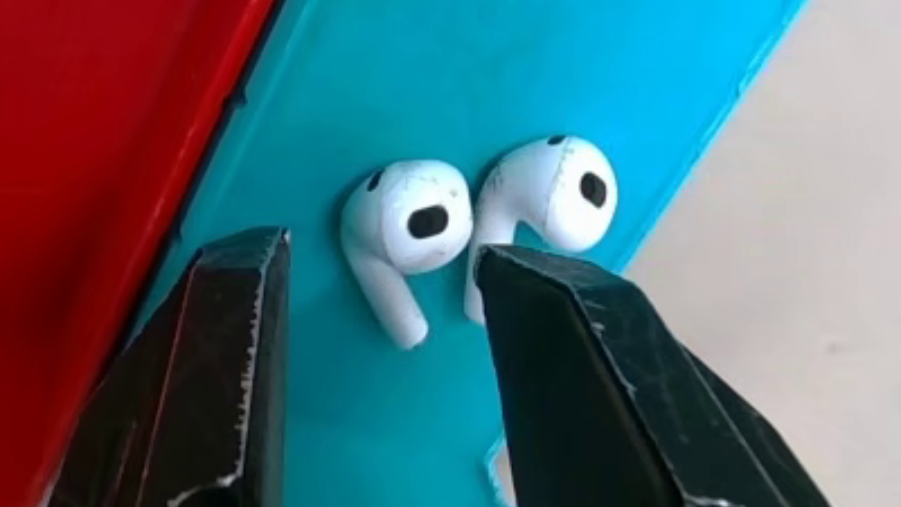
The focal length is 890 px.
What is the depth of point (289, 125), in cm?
11.8
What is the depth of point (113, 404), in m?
0.067
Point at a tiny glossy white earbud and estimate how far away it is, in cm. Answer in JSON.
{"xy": [408, 217], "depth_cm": 11.8}
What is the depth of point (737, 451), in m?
0.065
